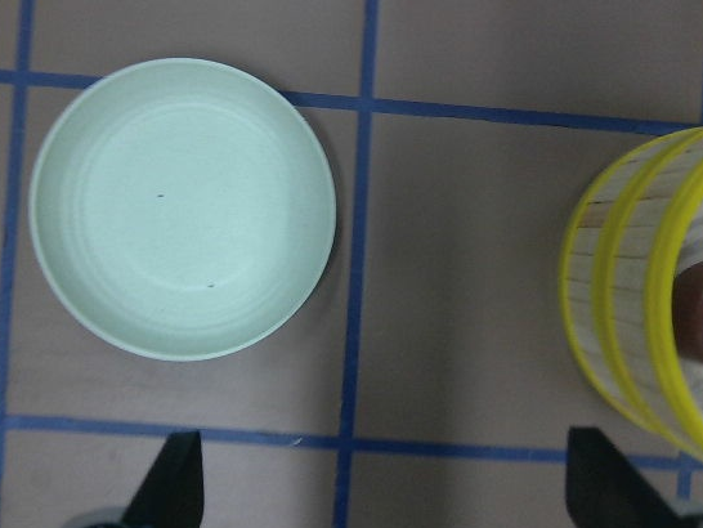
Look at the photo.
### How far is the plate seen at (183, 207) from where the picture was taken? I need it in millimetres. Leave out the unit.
414

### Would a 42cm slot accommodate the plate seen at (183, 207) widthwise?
yep

